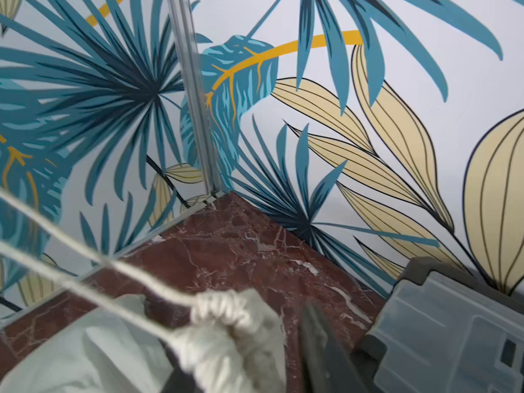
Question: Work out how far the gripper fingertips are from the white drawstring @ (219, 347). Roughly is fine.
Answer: 22 millimetres.

